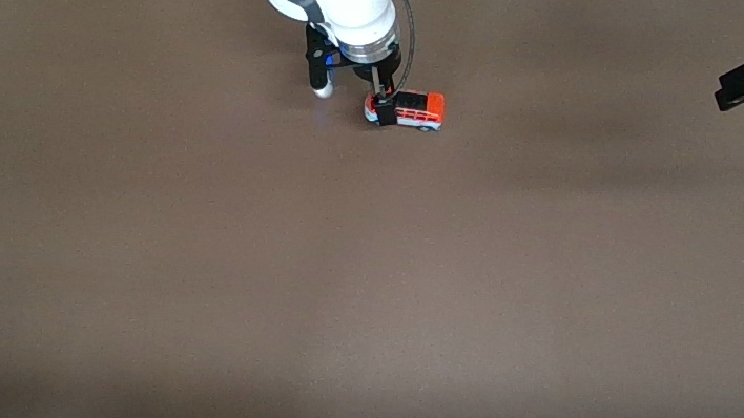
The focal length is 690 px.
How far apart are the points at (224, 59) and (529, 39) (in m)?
0.519
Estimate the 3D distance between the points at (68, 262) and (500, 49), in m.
0.784
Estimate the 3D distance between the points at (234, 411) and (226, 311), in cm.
14.0
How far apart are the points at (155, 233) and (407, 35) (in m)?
0.535
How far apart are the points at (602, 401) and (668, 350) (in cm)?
13.0
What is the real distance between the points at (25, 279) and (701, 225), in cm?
104.4
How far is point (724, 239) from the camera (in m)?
1.063
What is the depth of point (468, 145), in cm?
110.8
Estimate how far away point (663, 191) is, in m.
1.082
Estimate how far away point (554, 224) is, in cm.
106.4
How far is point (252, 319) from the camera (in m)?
1.019
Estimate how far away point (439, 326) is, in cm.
101.6
